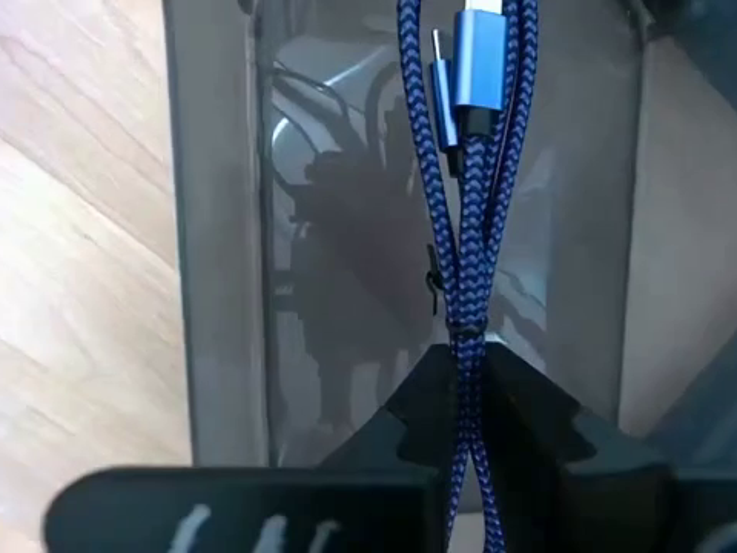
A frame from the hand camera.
the depth at point <332, 427>? Measure in millimeters. No need to be exact. 153mm
Checking: how far is point <321, 63> from my camera right now? Measure in millimeters. No need to be exact. 140mm
Point <234, 443> is how far from point <332, 427>? Measure in millimeters. No need to be exact. 30mm
